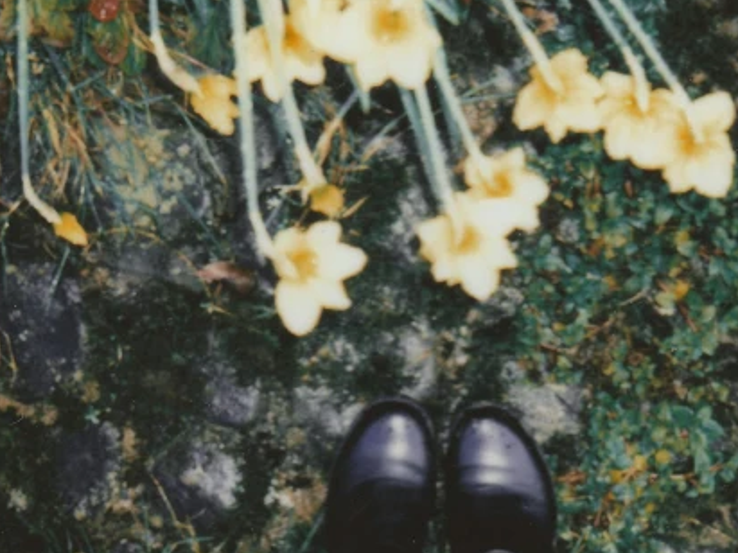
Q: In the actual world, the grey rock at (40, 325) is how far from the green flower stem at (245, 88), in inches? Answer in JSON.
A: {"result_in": 11.8}
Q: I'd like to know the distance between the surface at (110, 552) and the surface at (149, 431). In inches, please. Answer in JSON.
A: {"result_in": 4.7}
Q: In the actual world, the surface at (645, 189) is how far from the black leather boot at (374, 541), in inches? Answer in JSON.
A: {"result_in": 16.1}
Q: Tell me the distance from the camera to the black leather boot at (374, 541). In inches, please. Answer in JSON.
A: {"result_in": 36.6}
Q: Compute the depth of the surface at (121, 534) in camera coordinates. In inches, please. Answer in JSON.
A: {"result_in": 37.0}
